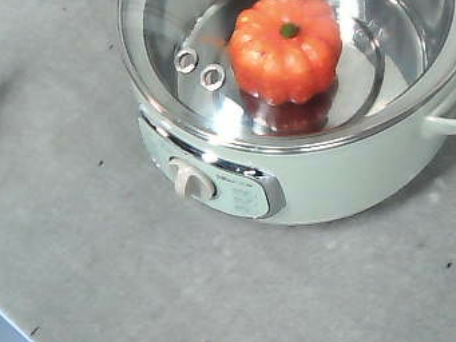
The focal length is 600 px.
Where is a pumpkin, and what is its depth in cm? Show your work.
Pixel: (285, 47)
Opposite edges: (226, 49), (340, 52)
Size in pixels = √((340 − 226)² + (52 − 49)²) = 114 px
Physical size ≈ 8.1 cm
Distance from the camera = focal length × physical size / size in pixels = 600 × 8.1 / 114 = 42.6 cm
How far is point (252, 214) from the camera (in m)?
0.427
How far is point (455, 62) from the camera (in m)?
0.359
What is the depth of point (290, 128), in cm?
45.6
